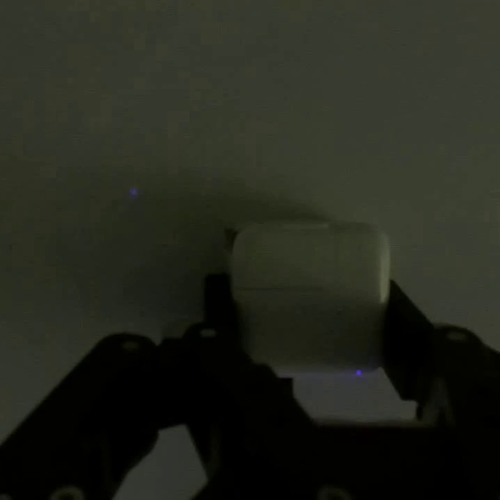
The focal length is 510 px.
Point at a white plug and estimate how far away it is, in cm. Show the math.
Position in the image: (310, 269)
Edges: (233, 297), (388, 297)
Apparent span = 388 - 233 = 155 px
True span ~ 4.4 cm
Depth = focal length * true span / apparent span = 510 * 4.4 / 155 = 14.5 cm
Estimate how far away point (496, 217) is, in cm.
18.4
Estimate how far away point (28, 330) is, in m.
0.176
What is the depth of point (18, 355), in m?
0.176
